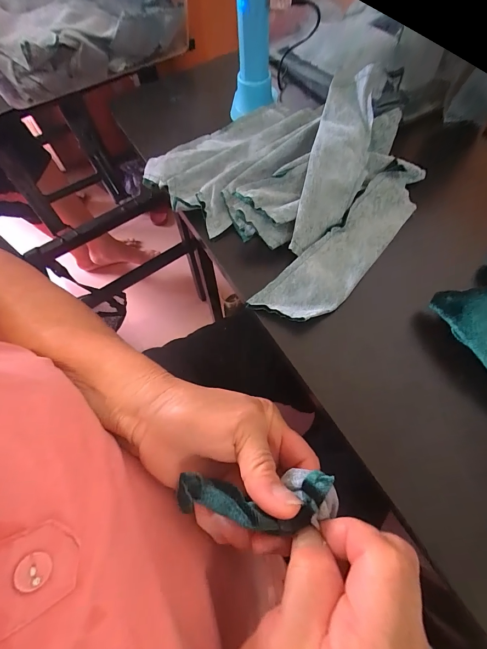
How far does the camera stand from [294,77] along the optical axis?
413 mm

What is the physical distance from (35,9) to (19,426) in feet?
1.76

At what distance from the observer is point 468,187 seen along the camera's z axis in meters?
0.37

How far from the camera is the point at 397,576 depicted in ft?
0.42

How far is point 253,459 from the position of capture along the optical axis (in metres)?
0.18

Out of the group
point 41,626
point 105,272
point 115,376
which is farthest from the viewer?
point 105,272

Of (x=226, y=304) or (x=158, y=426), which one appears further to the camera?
(x=226, y=304)

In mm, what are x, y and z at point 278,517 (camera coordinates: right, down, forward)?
(19, 103, 165)

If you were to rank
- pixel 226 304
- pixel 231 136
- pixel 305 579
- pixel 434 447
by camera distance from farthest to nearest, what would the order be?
pixel 226 304, pixel 231 136, pixel 434 447, pixel 305 579

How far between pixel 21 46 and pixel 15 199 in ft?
1.93

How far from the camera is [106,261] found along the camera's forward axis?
1.07 m

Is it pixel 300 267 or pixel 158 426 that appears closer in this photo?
pixel 158 426

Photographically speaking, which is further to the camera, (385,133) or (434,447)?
(385,133)

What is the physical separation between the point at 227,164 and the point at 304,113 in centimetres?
10.4

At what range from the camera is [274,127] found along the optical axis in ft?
1.09

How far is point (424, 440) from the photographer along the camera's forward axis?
0.809ft

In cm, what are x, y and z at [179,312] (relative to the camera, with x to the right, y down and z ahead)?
(-24.4, -4.5, 117.6)

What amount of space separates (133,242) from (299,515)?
4.238 feet

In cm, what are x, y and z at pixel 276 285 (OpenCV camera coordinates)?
(2.7, -3.2, 25.7)

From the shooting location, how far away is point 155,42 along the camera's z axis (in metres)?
0.43

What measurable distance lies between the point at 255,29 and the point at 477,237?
1.173 ft

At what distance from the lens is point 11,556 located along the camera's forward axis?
12.3 centimetres

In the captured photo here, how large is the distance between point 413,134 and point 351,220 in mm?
177
